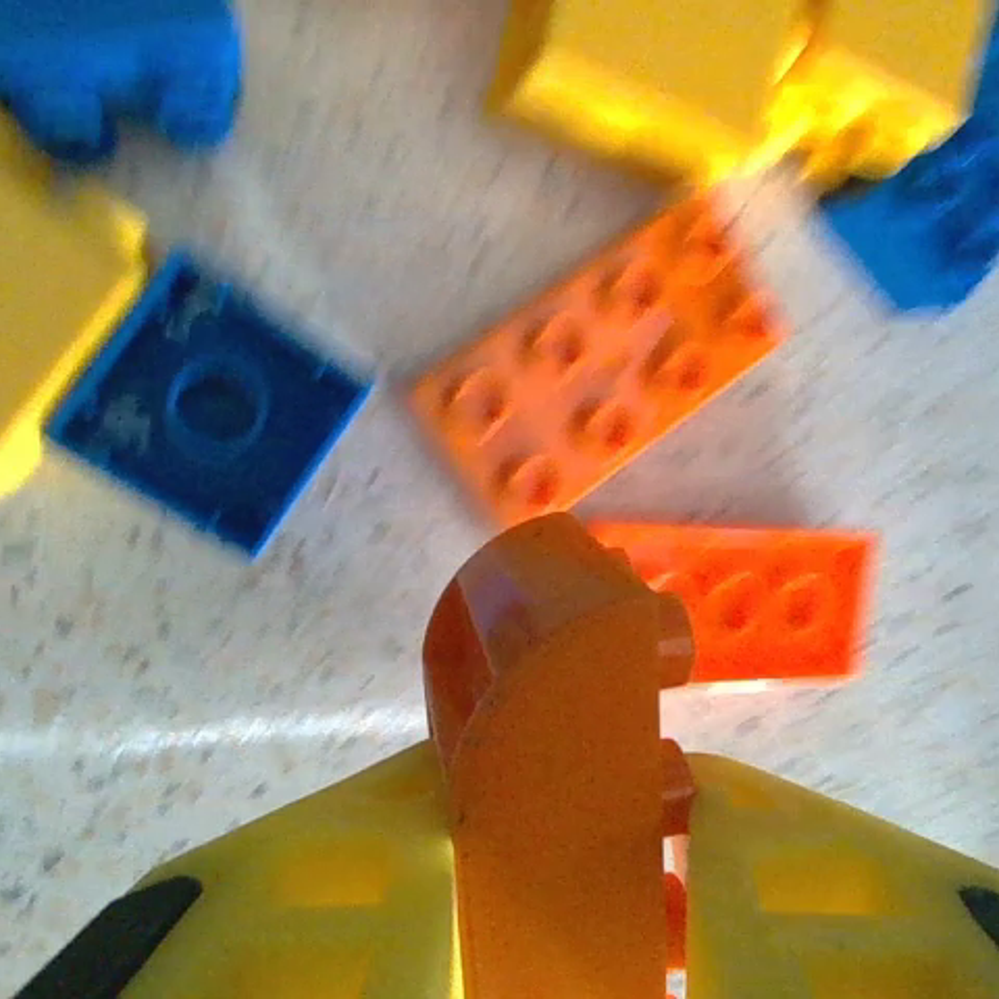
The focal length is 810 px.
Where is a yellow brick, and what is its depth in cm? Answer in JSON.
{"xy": [17, 279], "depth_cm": 9.4}
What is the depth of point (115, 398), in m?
0.108
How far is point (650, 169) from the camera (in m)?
0.143
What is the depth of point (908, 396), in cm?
18.5
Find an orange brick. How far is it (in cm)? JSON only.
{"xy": [535, 411], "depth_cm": 13.2}
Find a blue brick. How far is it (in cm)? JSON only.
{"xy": [202, 406], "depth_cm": 11.3}
